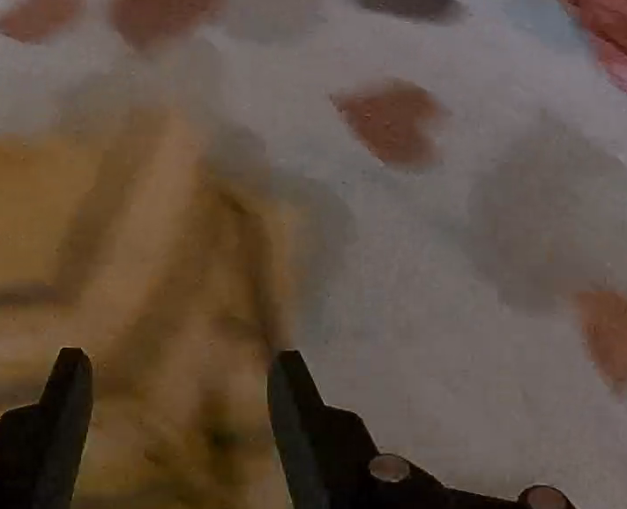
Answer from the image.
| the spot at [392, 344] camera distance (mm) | 235 |
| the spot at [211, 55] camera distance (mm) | 319 |
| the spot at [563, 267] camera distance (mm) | 245 |
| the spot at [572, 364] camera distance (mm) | 222 |
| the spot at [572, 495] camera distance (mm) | 193 |
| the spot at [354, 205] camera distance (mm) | 269 |
